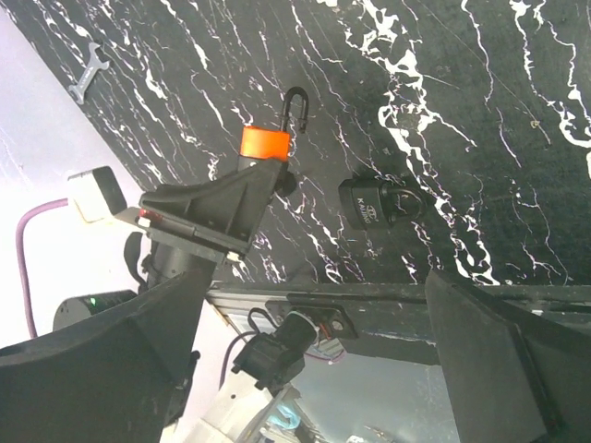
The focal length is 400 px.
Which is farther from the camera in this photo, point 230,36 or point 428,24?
point 230,36

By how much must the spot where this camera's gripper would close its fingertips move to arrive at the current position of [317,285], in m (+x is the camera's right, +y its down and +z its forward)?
(0.033, 0.080, 0.466)

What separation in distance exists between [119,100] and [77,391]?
63.9 centimetres

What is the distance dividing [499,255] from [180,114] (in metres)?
0.437

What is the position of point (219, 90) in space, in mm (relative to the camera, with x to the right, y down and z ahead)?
(-89, -154, 480)

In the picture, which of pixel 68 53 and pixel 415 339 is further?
pixel 68 53

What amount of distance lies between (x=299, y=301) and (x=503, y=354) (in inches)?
23.72

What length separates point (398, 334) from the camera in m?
0.564

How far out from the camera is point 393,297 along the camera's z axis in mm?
523

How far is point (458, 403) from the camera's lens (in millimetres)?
112

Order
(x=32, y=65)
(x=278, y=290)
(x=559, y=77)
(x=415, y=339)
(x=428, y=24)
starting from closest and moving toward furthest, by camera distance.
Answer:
(x=559, y=77), (x=428, y=24), (x=415, y=339), (x=278, y=290), (x=32, y=65)

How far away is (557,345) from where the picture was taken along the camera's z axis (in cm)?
7.0

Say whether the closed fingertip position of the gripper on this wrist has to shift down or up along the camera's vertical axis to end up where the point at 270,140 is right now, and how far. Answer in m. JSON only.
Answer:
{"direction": "up", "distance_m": 0.090}

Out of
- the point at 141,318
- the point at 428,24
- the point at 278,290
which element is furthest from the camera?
the point at 278,290

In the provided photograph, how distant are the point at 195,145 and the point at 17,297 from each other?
42.5 cm

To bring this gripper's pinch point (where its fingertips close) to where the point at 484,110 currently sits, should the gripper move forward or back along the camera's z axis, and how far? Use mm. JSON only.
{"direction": "forward", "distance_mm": 155}

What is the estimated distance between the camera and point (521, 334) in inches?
3.14

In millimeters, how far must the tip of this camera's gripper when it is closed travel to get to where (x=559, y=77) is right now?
240

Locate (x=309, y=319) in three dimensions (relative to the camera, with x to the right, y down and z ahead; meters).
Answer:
(0.025, 0.165, 0.672)

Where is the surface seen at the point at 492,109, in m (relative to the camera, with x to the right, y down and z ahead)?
(0.153, -0.087, 0.300)

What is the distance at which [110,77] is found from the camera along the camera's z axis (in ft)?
1.995

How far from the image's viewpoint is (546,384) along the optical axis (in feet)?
0.223

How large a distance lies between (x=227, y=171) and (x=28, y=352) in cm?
50.7

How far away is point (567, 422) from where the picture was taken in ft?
0.205

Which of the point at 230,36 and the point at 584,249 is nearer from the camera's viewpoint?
the point at 584,249

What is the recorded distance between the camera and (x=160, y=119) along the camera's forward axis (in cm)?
59.5

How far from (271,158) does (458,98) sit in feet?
0.539
